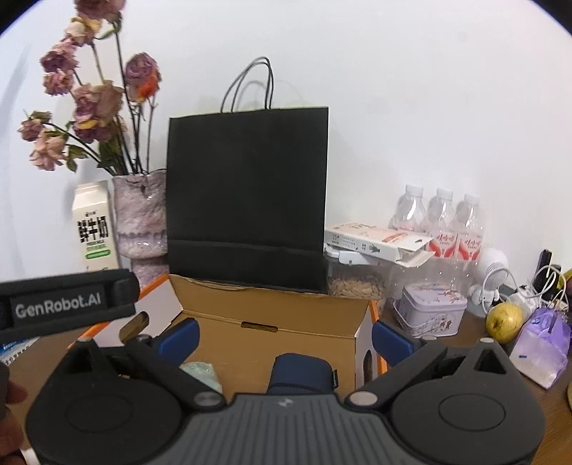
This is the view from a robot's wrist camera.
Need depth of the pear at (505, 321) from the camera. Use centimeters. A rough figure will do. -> The pear at (505, 321) sits about 31 cm away.
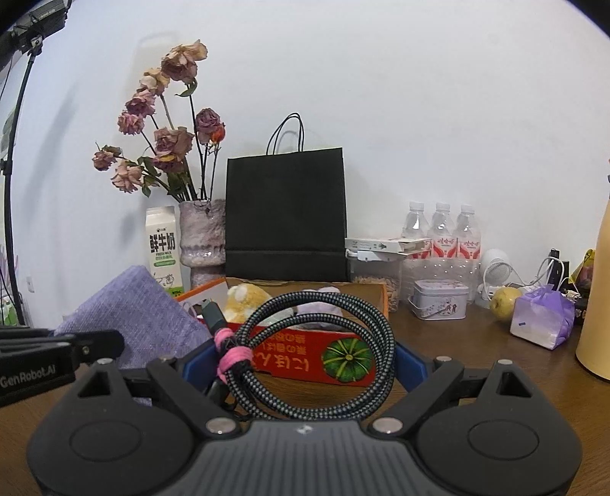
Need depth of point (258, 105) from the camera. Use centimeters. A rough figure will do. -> Point (258, 105) sits about 62 cm away.
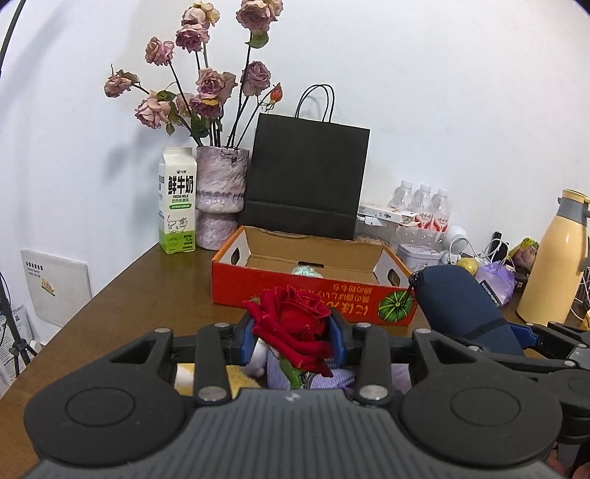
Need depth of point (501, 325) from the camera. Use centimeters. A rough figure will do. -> Point (501, 325) sits about 15 cm away.
